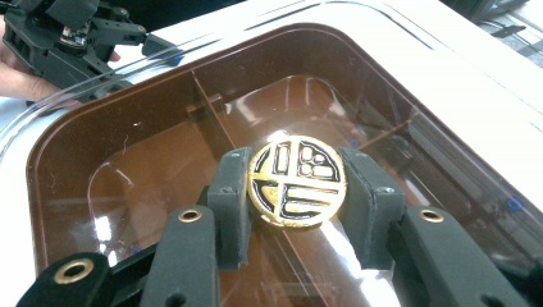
The z-distance from the camera to point <348, 94> is 25 cm.
The segment joining point <533, 104> and point <541, 155> has a length of 6 cm.
The z-distance from the camera to point <278, 269> is 20 cm.
Along the camera's viewing axis, point <468, 215> is 19 cm out.
The range from the camera to point <533, 104> is 27 cm.
The scene depth at point <541, 155> is 24 cm.
